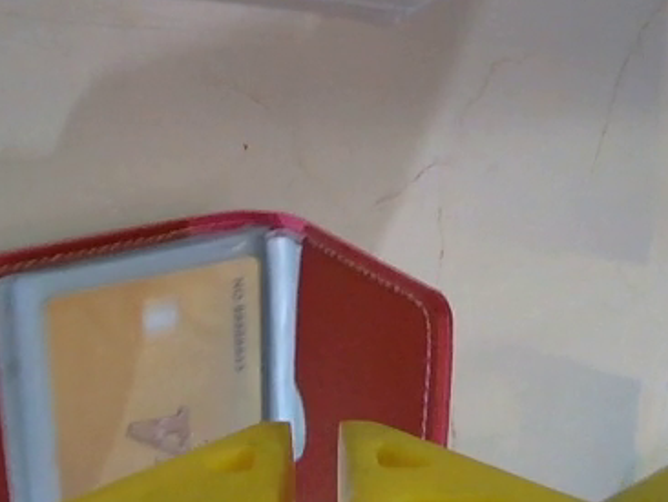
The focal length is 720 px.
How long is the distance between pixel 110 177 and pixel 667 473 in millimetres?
135

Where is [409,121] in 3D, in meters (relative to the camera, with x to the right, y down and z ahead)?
(0.026, -0.045, 0.250)

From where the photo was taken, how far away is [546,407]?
0.356 meters

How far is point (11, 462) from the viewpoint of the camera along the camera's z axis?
16.6cm

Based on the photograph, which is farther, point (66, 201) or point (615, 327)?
point (615, 327)

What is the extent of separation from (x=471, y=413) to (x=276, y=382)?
137mm

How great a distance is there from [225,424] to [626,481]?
0.337 m

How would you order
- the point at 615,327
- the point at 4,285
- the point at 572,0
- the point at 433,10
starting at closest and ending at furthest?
the point at 4,285 → the point at 433,10 → the point at 572,0 → the point at 615,327

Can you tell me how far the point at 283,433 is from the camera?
88 millimetres

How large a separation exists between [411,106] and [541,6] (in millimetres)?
94

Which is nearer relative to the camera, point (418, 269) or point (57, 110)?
point (57, 110)

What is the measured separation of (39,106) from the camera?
157 millimetres

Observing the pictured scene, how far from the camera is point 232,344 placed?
191 millimetres

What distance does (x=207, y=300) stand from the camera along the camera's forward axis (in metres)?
0.189

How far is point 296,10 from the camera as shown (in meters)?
0.205

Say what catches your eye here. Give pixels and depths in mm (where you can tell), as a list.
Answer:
- tan credit card (148, 366): 182 mm
- card holder (358, 356)

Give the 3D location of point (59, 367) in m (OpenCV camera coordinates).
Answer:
(-0.064, 0.027, 0.167)

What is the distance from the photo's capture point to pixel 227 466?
0.265 ft
